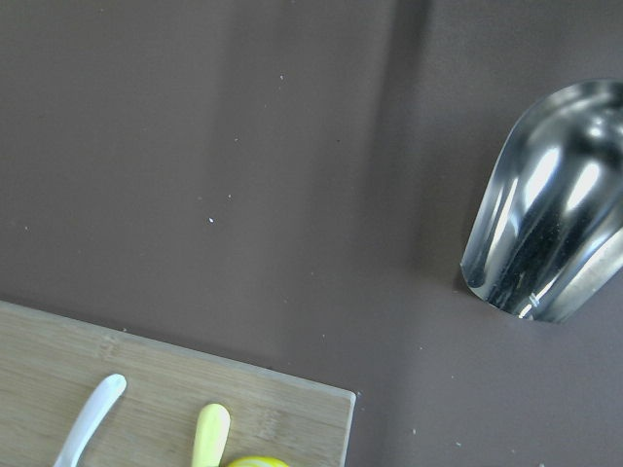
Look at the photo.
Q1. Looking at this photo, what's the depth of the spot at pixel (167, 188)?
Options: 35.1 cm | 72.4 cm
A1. 35.1 cm

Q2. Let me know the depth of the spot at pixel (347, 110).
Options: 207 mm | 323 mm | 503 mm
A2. 323 mm

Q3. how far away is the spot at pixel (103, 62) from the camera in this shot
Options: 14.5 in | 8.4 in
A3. 14.5 in

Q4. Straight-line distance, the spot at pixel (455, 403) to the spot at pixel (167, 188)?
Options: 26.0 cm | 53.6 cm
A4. 26.0 cm

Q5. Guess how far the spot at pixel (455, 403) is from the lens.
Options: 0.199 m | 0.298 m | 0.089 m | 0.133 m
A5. 0.298 m

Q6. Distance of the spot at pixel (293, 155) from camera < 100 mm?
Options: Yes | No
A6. No

